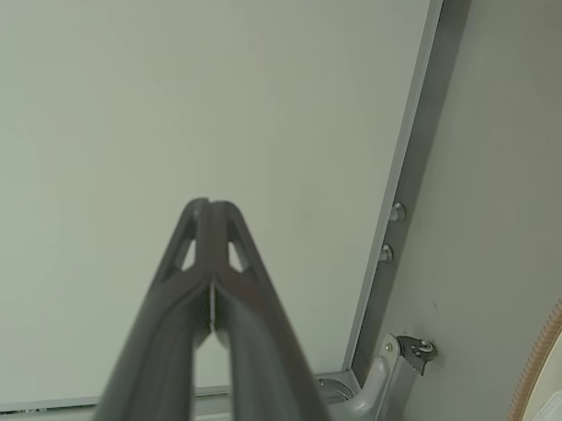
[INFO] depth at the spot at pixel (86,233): 74 centimeters.
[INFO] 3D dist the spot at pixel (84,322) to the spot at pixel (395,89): 71 centimeters.
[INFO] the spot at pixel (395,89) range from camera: 76 centimeters.
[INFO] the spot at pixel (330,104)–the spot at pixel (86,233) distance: 47 centimeters.
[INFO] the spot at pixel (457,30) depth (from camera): 78 centimeters.
